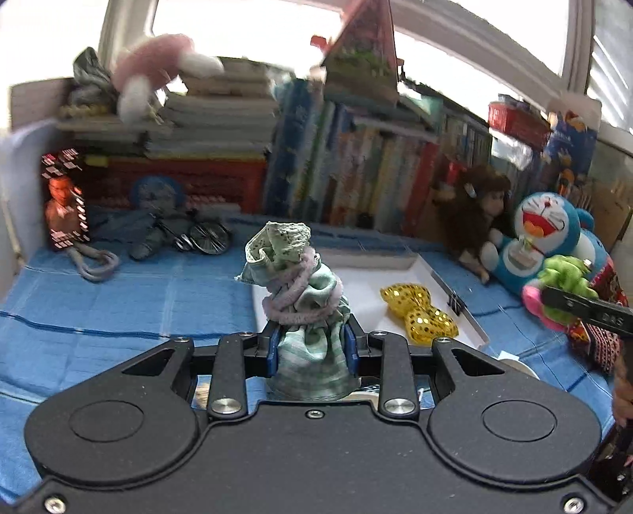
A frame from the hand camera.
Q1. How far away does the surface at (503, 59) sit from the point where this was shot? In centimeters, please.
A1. Its depth is about 62.1 cm.

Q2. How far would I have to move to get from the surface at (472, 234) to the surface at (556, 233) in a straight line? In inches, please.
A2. approx 7.7 in

